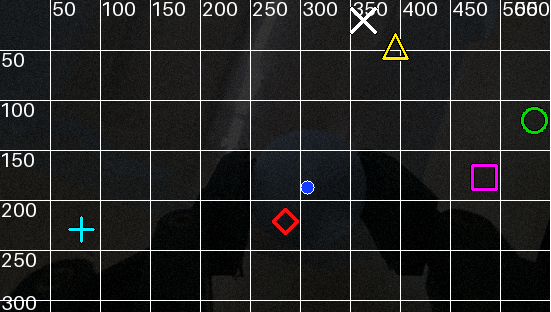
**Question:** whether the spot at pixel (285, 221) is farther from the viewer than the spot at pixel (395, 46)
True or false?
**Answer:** false

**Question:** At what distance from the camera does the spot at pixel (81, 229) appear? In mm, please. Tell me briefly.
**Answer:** Roughly 197 mm.

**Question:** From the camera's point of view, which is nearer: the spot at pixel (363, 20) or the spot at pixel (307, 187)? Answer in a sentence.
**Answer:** The spot at pixel (307, 187) is closer to the camera.

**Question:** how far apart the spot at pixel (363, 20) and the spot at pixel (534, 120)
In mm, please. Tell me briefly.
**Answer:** Roughly 142 mm in a straight line.

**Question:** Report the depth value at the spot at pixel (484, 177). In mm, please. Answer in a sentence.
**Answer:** I'd say 200 mm.

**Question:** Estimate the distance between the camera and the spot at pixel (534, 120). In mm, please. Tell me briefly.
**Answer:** Close to 201 mm.

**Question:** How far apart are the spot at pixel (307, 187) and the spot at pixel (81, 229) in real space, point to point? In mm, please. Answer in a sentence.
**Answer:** That's roughly 188 mm.

